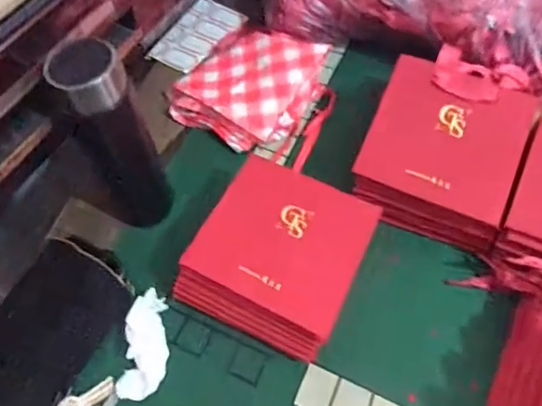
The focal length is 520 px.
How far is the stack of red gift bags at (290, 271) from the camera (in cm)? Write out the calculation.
Edges: (307, 176), (238, 330)
Physical span: about 16.2 cm
Span in the image = sqrt((307 - 238)^2 + (330 - 176)^2) = 169 px
Depth = focal length * physical span / span in the image = 520 * 16.2 / 169 = 49.8 cm
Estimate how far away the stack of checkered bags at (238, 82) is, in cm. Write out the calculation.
Edges: (176, 81), (305, 112)
Physical span: about 16.2 cm
Span in the image = sqrt((305 - 176)^2 + (112 - 81)^2) = 133 px
Depth = focal length * physical span / span in the image = 520 * 16.2 / 133 = 63.3 cm
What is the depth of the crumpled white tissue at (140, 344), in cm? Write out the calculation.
Edges: (153, 287), (137, 401)
Physical span: about 10.6 cm
Span in the image = sqrt((153 - 137)^2 + (401 - 287)^2) = 115 px
Depth = focal length * physical span / span in the image = 520 * 10.6 / 115 = 47.9 cm
